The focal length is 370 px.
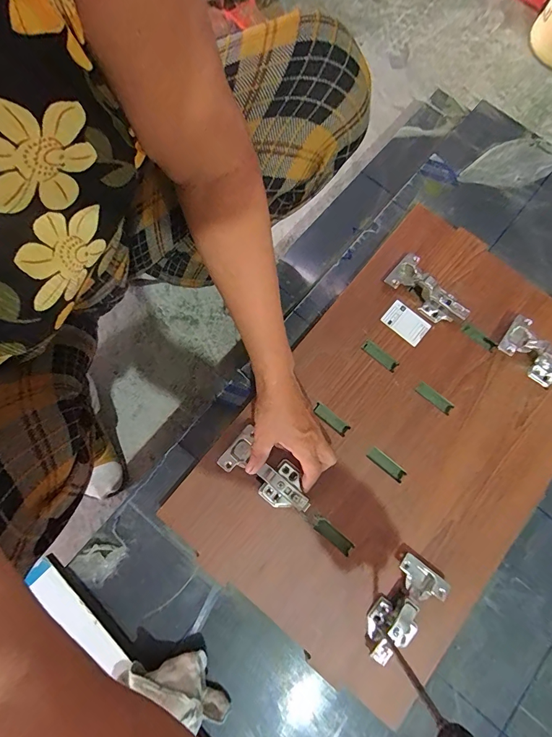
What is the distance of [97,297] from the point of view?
0.395 m

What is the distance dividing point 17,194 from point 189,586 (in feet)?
1.445

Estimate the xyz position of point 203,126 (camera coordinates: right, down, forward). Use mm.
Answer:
(-47, -157, 242)

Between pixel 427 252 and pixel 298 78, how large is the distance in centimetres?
32.8

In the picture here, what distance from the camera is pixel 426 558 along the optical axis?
17.47 inches

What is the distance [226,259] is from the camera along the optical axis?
334 mm

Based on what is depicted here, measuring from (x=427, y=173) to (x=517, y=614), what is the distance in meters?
0.616

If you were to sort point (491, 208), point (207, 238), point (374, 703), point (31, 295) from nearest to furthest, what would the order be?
1. point (31, 295)
2. point (207, 238)
3. point (374, 703)
4. point (491, 208)

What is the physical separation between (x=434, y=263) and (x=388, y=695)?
0.547m

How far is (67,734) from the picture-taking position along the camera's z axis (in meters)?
0.153

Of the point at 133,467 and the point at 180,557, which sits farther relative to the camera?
the point at 133,467

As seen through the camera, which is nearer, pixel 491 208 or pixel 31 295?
pixel 31 295

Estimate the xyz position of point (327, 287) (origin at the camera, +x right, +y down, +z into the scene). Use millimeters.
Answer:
(75, -117, 540)

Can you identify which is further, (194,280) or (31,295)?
(194,280)

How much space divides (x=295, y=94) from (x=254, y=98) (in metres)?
0.035

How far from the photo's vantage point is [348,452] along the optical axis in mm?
475

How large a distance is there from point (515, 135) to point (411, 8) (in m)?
0.394

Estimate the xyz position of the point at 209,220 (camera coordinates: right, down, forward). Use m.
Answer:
(-0.056, -0.124, 0.315)

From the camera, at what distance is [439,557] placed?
0.445 metres

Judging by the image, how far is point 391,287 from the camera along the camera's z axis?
1.695 feet

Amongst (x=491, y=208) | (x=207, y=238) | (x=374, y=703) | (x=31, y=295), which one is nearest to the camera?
(x=31, y=295)

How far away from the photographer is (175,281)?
562 mm

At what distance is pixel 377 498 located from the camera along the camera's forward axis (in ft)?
1.524
